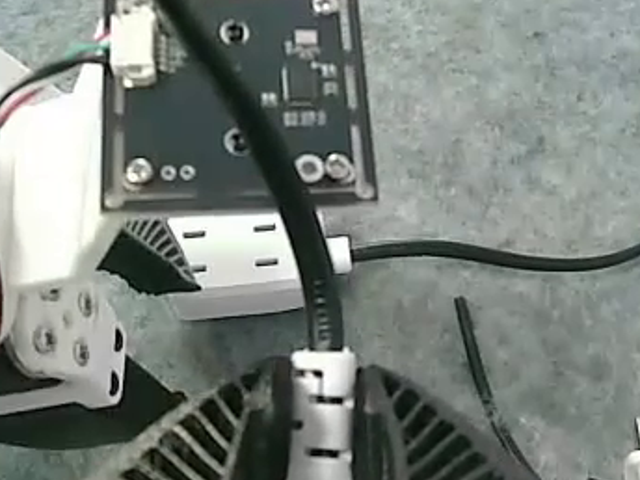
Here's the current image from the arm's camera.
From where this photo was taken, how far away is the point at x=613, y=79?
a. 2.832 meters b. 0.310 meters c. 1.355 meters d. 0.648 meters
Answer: b
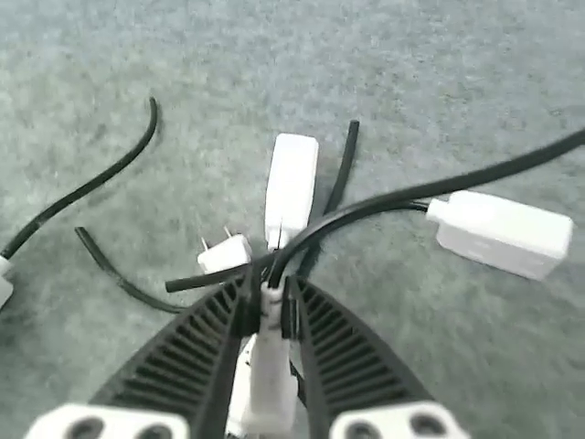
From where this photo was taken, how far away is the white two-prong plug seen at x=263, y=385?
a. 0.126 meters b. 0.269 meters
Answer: a
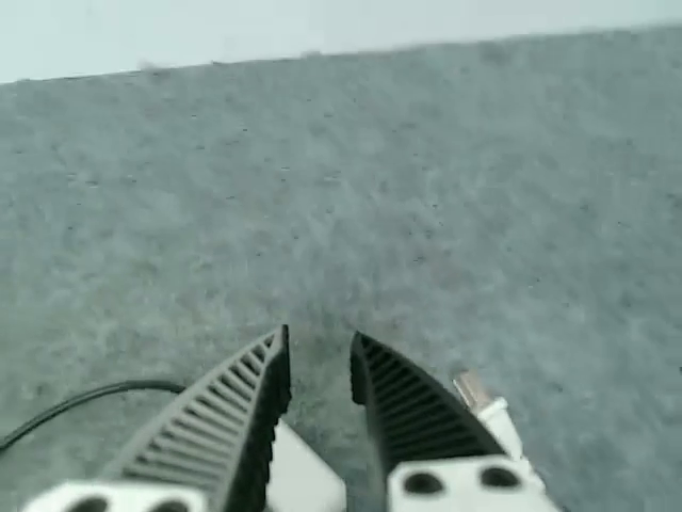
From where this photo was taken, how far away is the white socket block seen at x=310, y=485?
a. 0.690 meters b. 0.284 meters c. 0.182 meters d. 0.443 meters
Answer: c
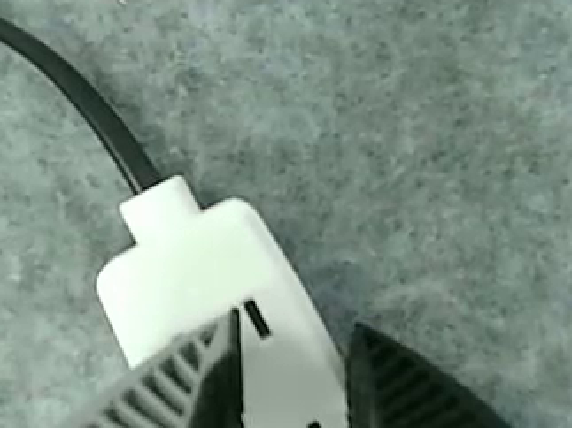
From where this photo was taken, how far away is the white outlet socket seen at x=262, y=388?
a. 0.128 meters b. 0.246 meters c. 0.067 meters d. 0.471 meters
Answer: a
